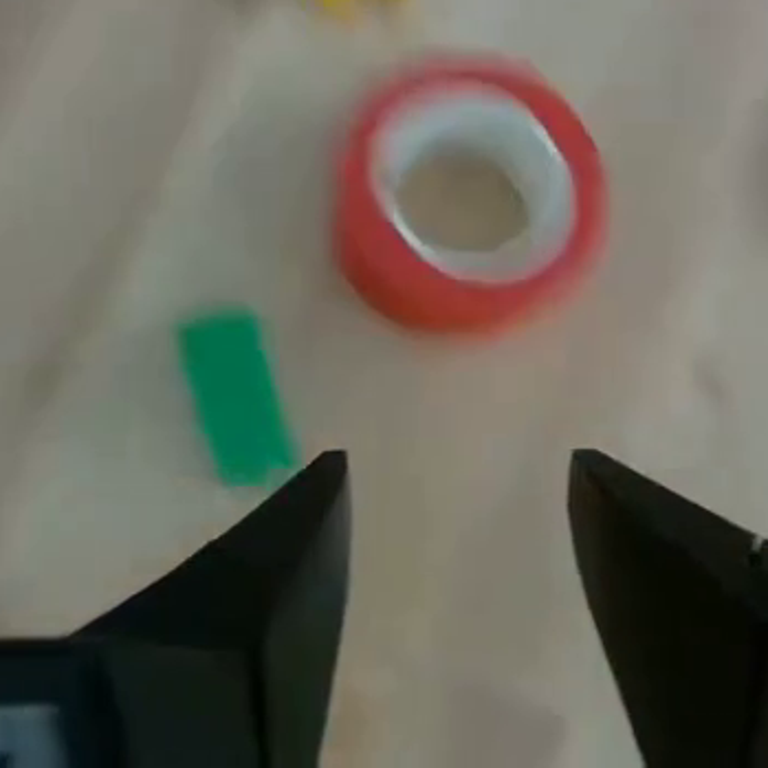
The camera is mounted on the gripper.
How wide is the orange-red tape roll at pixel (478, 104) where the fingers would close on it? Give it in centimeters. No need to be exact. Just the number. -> 6
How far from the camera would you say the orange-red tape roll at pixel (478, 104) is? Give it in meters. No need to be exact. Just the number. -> 0.16
